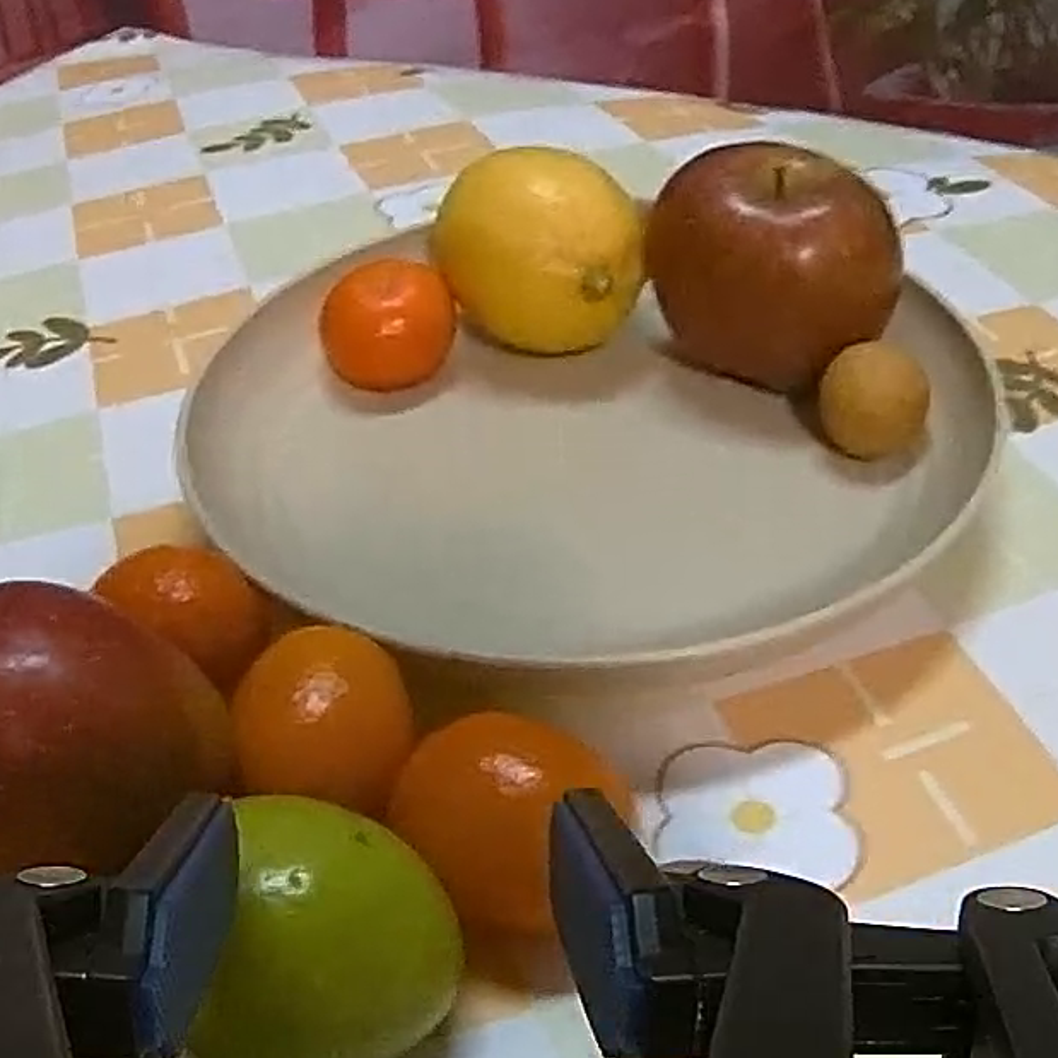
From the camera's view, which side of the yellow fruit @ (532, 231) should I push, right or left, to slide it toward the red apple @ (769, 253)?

left

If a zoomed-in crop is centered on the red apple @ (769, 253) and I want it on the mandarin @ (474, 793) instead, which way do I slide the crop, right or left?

left

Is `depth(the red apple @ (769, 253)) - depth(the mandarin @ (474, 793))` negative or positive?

positive

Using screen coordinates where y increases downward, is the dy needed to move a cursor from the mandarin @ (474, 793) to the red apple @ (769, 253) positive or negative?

negative

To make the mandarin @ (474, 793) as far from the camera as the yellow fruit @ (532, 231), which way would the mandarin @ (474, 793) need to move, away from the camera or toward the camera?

away from the camera

